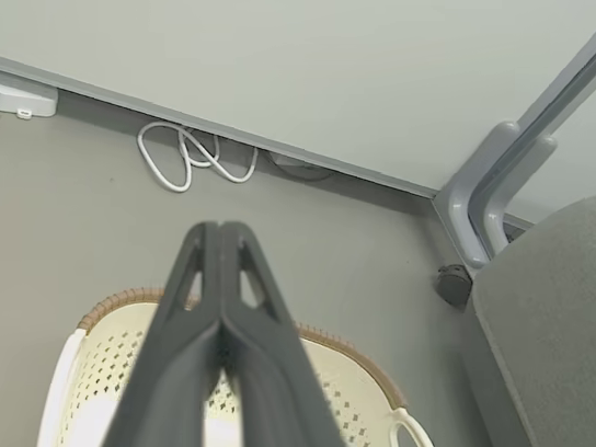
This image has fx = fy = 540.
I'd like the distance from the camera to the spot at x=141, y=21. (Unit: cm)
Looking through the camera, the spot at x=141, y=21 is about 66.9 cm away.
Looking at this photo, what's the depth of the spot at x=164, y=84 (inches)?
The spot at x=164, y=84 is at a depth of 29.1 in.
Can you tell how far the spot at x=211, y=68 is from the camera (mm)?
The spot at x=211, y=68 has a depth from the camera of 731 mm.
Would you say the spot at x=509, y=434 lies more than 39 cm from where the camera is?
Yes
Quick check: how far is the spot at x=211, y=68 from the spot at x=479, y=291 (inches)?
The actual distance between the spot at x=211, y=68 and the spot at x=479, y=291 is close to 18.1 in.
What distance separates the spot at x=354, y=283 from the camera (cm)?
The distance from the camera to the spot at x=354, y=283 is 81.8 cm.
